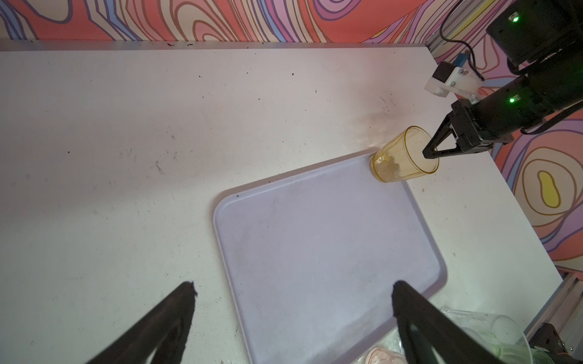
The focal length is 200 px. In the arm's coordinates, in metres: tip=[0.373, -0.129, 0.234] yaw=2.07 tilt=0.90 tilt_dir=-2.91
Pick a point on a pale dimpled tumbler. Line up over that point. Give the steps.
Pale dimpled tumbler: pixel (399, 162)
Going straight down, the gripper lands at: (242, 278)
Offset right in the image ≈ 0.238 m
Offset up in the image ≈ 0.165 m
Image right, in the arm's axes = (cos(yaw), sin(yaw)) = (cos(2.07), sin(2.07)) = (-0.479, 0.878)
Image up, in the arm's axes = (-sin(yaw), cos(yaw)) = (-0.878, -0.479)
Move = offset right × image right + offset up × image up = 0.238 × (-0.479, 0.878) + 0.165 × (-0.878, -0.479) = (-0.259, 0.130) m
New position = tip + move = (0.373, -0.129) + (-0.259, 0.130) = (0.114, 0.001) m
Length of the move = √((-0.259)² + 0.130²) = 0.290 m
Lined up before the move (within 0.02 m)? 0.290 ≥ 0.02, so no
